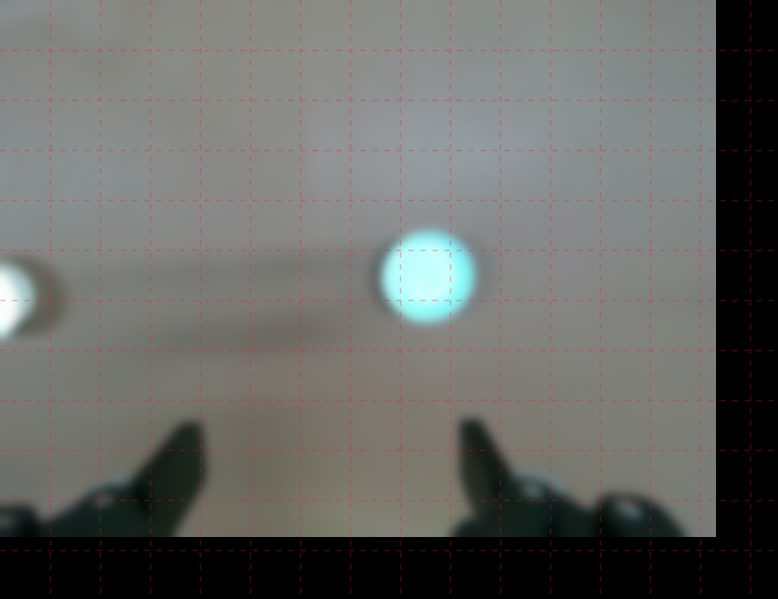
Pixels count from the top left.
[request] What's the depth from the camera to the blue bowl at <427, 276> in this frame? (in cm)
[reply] 60.6
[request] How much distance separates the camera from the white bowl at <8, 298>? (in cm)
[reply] 56.7
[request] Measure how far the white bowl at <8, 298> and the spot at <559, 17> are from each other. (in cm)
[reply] 81.1
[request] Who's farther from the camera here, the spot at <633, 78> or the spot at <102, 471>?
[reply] spot at <102, 471>
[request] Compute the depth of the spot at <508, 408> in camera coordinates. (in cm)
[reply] 64.5
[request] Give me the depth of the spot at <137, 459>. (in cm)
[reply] 66.8
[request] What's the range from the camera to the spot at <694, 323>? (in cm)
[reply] 61.6
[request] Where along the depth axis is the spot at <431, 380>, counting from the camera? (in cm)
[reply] 64.0
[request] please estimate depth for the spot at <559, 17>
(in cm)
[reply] 55.6
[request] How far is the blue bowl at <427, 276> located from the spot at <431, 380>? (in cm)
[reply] 15.9
